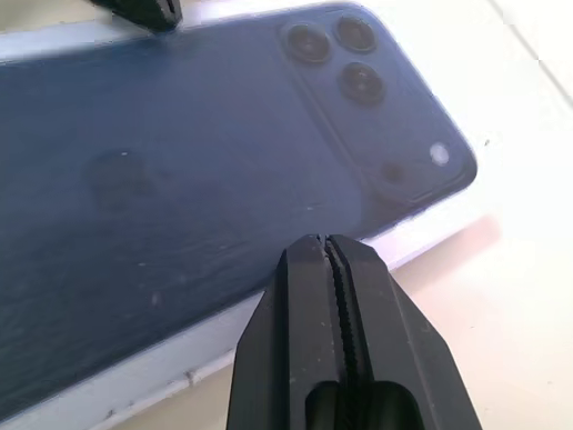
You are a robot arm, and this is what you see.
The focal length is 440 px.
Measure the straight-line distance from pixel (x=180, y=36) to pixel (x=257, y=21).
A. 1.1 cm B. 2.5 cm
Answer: B
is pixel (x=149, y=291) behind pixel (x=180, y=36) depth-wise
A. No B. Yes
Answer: A
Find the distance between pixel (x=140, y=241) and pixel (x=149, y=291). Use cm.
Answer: 1.1 cm
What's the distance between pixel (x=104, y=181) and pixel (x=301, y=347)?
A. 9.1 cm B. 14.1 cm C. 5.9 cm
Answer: C
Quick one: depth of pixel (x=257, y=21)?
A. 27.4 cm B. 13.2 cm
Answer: B
